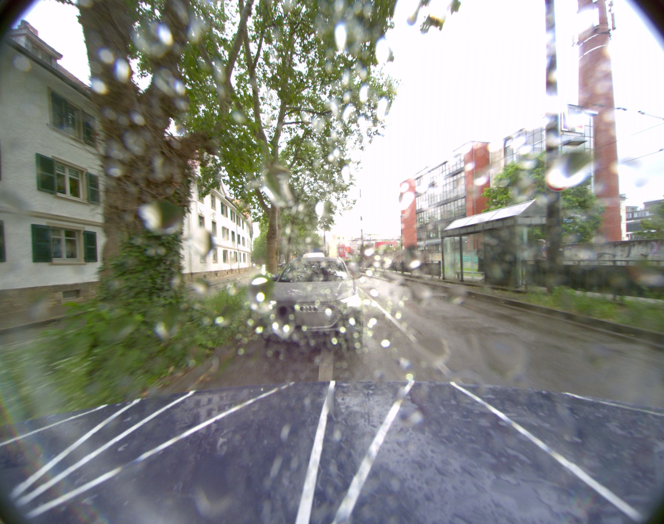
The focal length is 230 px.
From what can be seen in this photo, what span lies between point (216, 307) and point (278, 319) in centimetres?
380

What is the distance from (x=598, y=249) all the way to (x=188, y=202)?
1963 centimetres

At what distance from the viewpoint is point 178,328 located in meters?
3.65

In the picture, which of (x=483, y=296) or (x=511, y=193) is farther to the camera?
(x=511, y=193)

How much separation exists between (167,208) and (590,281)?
389 inches

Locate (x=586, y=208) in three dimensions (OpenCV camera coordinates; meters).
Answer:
(24.46, -5.45, 22.51)

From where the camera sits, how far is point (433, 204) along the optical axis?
41640 millimetres

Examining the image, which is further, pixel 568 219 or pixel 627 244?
pixel 568 219

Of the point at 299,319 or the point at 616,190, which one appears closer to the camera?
the point at 299,319

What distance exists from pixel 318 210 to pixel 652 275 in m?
16.8

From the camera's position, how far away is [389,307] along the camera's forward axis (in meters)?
7.78

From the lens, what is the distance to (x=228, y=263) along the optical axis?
1208 inches

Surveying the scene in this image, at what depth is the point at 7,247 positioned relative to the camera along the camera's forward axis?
28.1 feet

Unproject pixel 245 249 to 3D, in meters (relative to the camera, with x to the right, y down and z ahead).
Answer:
(-16.06, -2.84, 42.47)

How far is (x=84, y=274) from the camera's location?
36.9 feet

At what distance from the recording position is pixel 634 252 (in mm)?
11670

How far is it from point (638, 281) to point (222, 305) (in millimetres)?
10123

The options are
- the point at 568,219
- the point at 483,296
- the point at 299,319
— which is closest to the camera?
the point at 299,319

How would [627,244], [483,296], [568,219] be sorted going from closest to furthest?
[483,296] < [627,244] < [568,219]

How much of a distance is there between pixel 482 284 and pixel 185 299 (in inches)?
451

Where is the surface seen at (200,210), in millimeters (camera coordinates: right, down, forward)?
(-12747, -5182, 22420)

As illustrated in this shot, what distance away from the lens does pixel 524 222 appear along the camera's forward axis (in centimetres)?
814

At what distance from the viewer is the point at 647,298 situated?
206 inches
